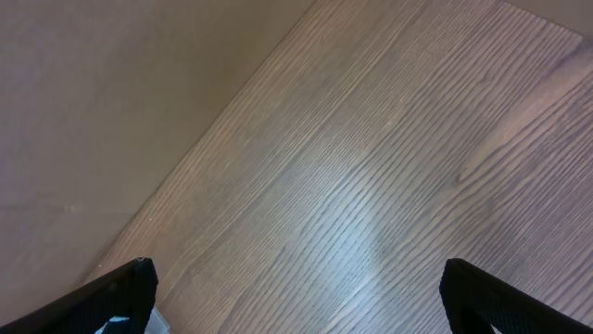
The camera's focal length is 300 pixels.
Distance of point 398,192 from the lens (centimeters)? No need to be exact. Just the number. 44
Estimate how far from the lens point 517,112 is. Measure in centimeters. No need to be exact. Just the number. 41
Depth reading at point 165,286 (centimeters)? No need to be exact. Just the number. 52
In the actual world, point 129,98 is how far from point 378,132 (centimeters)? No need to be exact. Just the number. 36
